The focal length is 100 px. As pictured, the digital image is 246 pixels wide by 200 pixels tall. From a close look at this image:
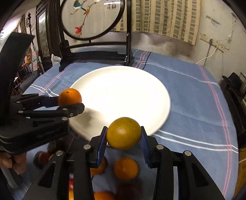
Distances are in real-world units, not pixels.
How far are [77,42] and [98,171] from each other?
1.470 m

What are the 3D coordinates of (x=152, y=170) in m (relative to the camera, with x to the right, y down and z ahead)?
(0.052, 0.121, 0.129)

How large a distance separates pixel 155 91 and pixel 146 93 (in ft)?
0.086

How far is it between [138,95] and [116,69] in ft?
0.404

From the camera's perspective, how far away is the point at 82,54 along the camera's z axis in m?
0.392

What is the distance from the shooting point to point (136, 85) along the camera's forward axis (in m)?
0.278

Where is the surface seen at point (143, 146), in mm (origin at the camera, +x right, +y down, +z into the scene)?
(21, 47, 88)

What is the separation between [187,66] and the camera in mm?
406

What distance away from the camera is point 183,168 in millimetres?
49

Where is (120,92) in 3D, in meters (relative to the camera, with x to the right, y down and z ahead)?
(-0.008, -0.020, 0.262)

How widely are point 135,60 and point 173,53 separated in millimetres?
688

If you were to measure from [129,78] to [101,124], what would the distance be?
6.65 inches

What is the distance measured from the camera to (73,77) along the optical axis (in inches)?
13.42

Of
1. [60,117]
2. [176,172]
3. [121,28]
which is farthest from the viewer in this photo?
[121,28]

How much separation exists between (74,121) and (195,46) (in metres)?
1.120

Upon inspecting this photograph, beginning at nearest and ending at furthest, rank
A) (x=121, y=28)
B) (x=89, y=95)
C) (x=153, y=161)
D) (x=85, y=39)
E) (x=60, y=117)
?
(x=153, y=161) → (x=60, y=117) → (x=89, y=95) → (x=85, y=39) → (x=121, y=28)

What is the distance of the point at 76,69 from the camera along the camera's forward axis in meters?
0.381

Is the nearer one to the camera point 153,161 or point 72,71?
point 153,161

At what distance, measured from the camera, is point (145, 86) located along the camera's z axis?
26.9 centimetres

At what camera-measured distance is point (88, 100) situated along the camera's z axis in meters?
0.242

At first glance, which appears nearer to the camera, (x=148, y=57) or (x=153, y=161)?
(x=153, y=161)

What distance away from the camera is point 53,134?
0.069m

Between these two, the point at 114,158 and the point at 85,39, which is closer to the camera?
the point at 114,158
